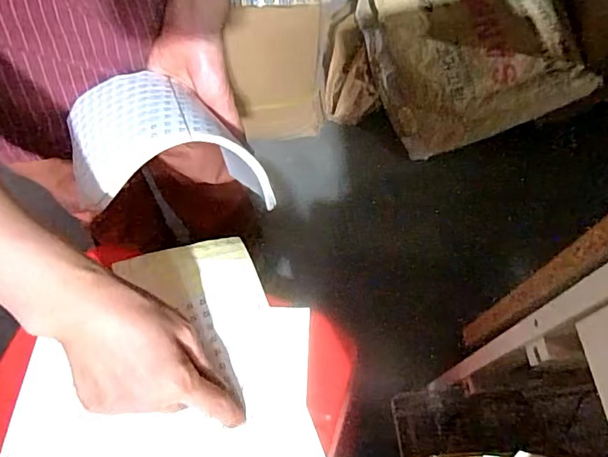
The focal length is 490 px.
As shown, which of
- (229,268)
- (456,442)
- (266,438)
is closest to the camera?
(266,438)

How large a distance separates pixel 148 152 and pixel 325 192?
2.409ft

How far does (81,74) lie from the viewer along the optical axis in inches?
18.88

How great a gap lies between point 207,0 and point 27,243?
0.897 feet

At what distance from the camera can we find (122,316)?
12.69 inches

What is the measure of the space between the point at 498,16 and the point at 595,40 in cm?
20.7

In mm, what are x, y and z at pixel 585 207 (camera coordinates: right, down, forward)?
(586, -44, 1026)

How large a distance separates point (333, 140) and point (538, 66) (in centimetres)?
45.3

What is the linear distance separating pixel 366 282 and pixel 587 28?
0.72m

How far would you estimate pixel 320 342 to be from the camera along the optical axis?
437mm

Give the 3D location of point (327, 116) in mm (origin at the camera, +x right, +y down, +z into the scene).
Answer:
(51, -243, 1074)

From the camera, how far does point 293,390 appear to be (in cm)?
42.0

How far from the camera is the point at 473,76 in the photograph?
1.04 metres

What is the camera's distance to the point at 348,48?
3.486 feet

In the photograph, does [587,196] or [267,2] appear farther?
[587,196]

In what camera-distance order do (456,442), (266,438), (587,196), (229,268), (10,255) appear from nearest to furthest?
1. (10,255)
2. (266,438)
3. (229,268)
4. (456,442)
5. (587,196)

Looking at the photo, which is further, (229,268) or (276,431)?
(229,268)

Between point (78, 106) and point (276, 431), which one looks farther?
point (78, 106)

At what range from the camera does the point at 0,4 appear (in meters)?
0.41

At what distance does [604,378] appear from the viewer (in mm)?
266

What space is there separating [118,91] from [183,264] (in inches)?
6.85

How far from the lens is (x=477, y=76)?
3.404 ft

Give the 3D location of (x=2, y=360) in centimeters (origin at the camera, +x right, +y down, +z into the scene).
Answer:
(-25.8, 11.3, 42.3)
